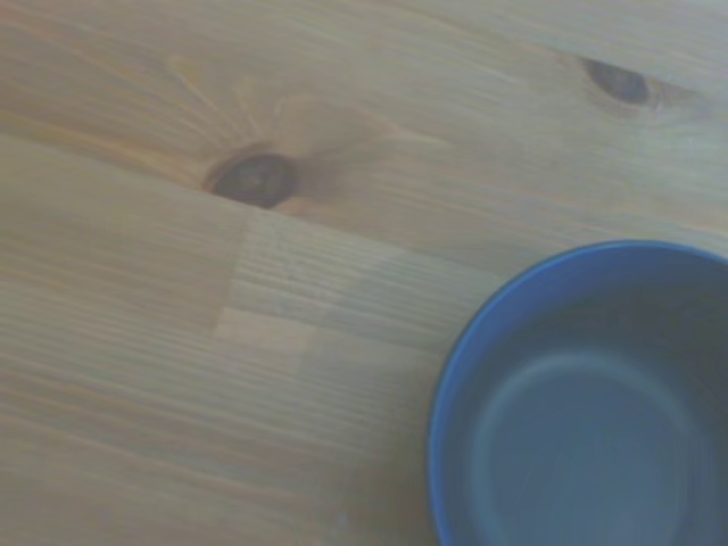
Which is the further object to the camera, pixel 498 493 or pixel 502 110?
pixel 502 110

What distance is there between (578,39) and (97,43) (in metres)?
0.183

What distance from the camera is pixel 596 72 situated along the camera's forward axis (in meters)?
0.275

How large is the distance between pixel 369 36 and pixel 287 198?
73 mm

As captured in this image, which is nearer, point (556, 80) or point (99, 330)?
point (99, 330)

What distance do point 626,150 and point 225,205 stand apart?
0.151 metres

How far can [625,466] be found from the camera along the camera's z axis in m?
0.231

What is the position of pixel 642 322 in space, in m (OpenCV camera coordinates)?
(0.091, 0.015, 0.229)

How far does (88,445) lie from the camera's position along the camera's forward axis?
0.221 m

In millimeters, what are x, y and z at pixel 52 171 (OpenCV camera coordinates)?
(-106, -36, 243)

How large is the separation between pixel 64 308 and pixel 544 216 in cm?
17.0

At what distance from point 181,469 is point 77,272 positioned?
74 millimetres

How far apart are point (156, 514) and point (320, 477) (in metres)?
0.051

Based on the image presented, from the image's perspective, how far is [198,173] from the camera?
0.815 feet

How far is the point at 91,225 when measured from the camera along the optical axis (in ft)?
0.786

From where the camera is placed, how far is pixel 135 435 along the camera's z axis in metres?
0.223

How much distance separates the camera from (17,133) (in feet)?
0.805

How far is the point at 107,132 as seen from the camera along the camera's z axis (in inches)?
9.79

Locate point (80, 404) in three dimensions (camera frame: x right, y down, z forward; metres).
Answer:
(-0.089, 0.041, 0.224)

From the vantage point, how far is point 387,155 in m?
0.258
